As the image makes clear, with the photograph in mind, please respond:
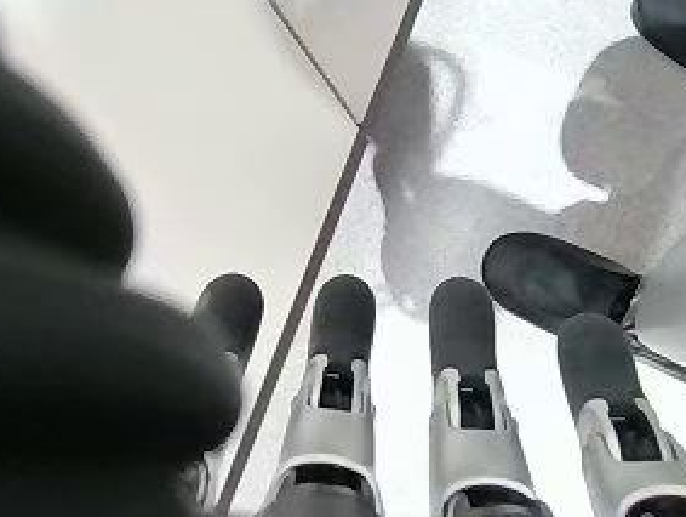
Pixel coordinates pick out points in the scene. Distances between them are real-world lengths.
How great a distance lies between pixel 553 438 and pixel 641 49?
0.958ft

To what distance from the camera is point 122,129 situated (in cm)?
28.5

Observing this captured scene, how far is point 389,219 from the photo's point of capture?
0.559m

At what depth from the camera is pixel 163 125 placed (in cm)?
30.8

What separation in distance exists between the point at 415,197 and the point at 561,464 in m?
0.222

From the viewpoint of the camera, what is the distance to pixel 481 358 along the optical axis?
119mm

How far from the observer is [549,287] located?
1.634 feet

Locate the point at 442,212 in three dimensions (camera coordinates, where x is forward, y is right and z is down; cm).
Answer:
(55.3, 7.5, -3.4)

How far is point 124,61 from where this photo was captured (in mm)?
275

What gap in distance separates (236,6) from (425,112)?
0.261 metres

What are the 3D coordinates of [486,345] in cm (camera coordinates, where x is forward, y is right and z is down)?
(12.3, 2.4, 1.5)

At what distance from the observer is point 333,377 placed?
11.9 centimetres

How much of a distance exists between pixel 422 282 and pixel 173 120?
0.279 meters

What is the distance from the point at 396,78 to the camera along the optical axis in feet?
1.893

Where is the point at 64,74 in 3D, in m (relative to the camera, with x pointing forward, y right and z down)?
(0.249, -0.095, -0.063)

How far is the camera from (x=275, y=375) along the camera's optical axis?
1.649ft
